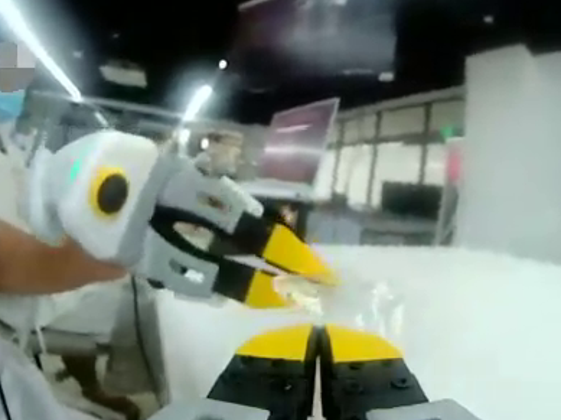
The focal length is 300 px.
distance the monitor seen at (293,145) to the table seen at (551,332)	75.9cm
larger camera distance the monitor seen at (293,145) or the spot at (91,68)	the spot at (91,68)
the spot at (521,155) vs the table seen at (551,332) farther	the spot at (521,155)
farther-by the spot at (365,176) vs the spot at (201,289)	441.4cm
range to the spot at (537,367)	19.2cm
closer: the spot at (368,240) or the spot at (261,319)	the spot at (261,319)
real distance the spot at (521,155) to the spot at (365,176)	261.2cm
